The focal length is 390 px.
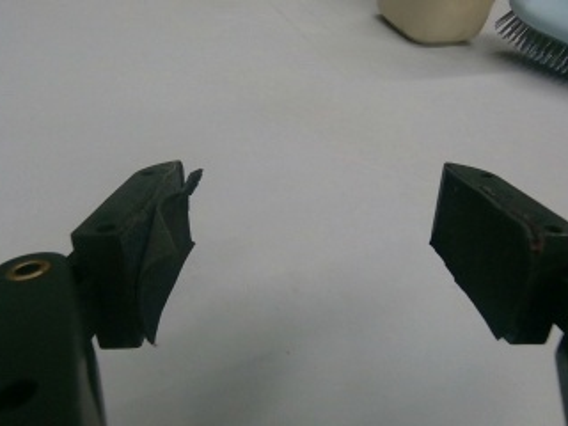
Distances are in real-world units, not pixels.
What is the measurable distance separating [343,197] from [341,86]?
112mm

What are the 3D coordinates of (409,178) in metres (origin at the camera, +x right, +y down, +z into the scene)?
(0.068, -0.019, 0.208)

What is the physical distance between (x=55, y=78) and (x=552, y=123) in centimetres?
33.2

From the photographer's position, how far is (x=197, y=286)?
5.68 inches

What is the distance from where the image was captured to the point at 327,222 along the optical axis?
0.18 meters

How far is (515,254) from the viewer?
0.08m

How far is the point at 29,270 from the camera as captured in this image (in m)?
0.07

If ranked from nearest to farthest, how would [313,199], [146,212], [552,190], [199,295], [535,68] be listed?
[146,212] < [199,295] < [313,199] < [552,190] < [535,68]

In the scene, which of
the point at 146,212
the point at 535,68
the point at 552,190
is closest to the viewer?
the point at 146,212

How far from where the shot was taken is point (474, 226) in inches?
3.60

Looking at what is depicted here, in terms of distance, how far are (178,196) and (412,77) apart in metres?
0.25

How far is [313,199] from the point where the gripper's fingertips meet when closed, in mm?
78

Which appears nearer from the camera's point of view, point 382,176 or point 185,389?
point 185,389

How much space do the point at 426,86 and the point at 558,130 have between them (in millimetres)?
98

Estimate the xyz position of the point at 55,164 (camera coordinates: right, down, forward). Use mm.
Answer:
(-104, -22, 177)

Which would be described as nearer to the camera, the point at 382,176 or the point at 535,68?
the point at 382,176

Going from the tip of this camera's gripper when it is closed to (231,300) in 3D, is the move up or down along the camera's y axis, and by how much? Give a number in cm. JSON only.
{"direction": "down", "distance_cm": 3.7}

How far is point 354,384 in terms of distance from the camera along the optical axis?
12.8 centimetres

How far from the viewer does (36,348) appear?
2.19 inches

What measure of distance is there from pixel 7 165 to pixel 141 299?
0.14 meters

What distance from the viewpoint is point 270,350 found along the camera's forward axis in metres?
0.13

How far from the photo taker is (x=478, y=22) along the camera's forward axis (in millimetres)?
329

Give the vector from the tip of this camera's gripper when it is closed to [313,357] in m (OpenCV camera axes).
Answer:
(0.003, 0.054, 0.025)

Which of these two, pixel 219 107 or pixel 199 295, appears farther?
pixel 219 107

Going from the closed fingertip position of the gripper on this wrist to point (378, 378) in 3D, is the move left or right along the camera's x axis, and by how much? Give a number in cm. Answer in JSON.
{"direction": "right", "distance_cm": 2.5}

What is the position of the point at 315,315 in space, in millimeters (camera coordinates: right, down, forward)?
(12, 38, 143)

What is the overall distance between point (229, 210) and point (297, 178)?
4.1 centimetres
